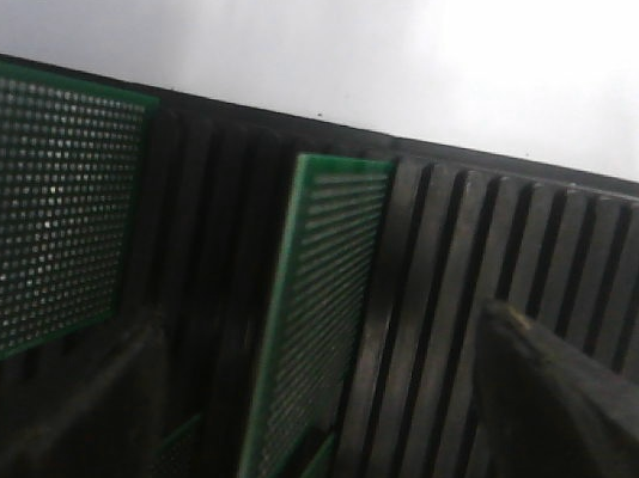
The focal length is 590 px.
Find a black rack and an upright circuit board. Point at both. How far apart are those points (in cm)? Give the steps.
Black rack: pixel (506, 258), depth ≈ 16.5 cm
Upright circuit board: pixel (317, 306), depth ≈ 11.4 cm
Gap across the image ≈ 5.3 cm
Depth gap = 16.5 − 11.4 = 5.1 cm
Distance = √(gap across the image² + depth gap²) = √(5.3² + 5.1²) = 7.4 cm
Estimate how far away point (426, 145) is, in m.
0.20
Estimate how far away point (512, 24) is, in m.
0.20
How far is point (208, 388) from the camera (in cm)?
16.3
